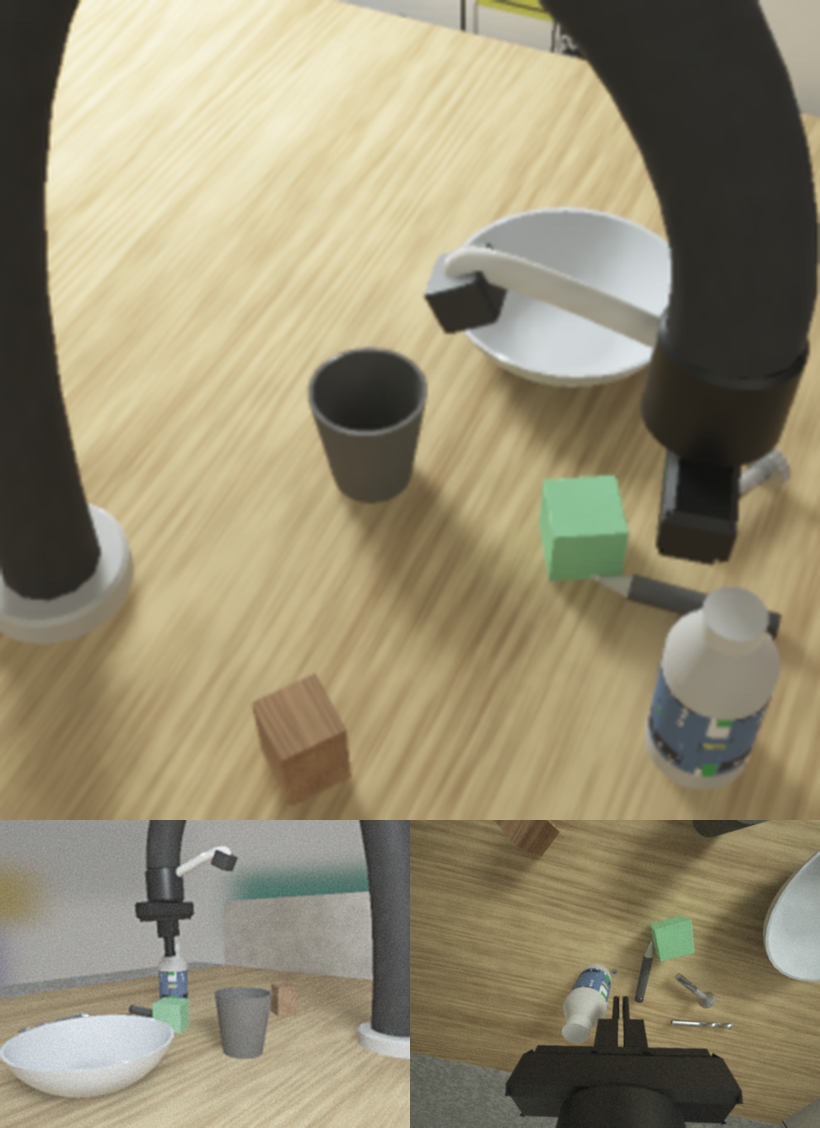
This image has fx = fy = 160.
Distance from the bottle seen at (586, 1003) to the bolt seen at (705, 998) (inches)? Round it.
The distance separating the bolt seen at (705, 998) and the bottle seen at (586, 1003) is roughly 8 inches.

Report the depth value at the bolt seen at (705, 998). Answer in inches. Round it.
The distance between the lens and the bolt seen at (705, 998) is 10 inches.

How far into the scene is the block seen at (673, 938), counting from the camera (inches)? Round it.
The block seen at (673, 938) is at a depth of 8 inches.

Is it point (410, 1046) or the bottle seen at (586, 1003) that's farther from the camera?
Ranking point (410, 1046) and the bottle seen at (586, 1003) by depth, the farther comes out as point (410, 1046).

